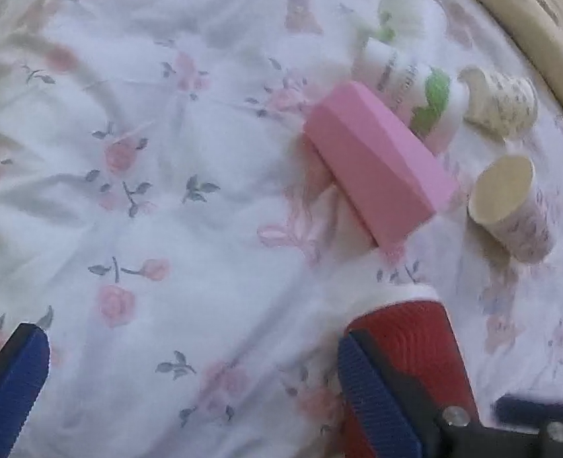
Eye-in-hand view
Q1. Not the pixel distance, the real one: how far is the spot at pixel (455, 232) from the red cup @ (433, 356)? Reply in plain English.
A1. Just about 0.150 meters.

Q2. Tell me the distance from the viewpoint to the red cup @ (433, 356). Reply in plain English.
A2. It's about 0.188 meters away.

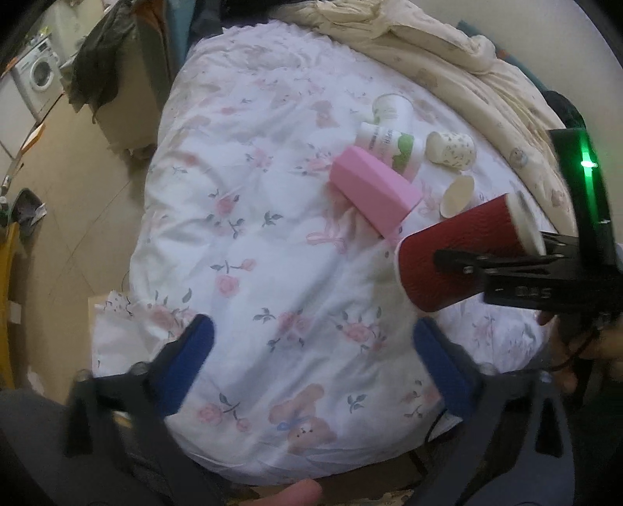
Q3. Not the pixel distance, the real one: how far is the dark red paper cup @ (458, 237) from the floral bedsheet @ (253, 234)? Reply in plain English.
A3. Just about 0.189 meters.

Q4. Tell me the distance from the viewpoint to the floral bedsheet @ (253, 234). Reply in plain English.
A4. It's about 0.236 meters away.

